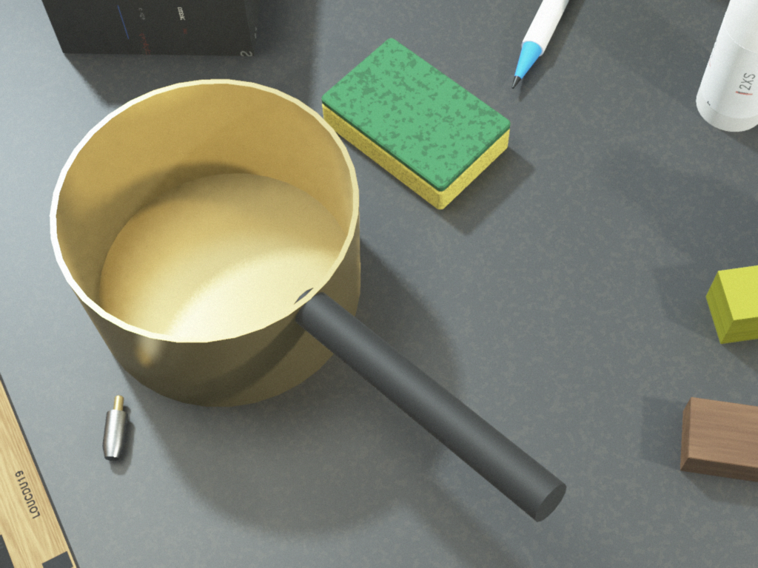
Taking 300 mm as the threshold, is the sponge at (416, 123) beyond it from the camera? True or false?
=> True.
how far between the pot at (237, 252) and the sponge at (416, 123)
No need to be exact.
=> 141 mm.
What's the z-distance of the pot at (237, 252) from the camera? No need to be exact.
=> 735 mm.
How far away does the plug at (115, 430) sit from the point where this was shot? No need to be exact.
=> 672 mm.
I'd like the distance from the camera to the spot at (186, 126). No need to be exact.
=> 715 mm.
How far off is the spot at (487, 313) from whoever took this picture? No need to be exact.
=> 715 mm.
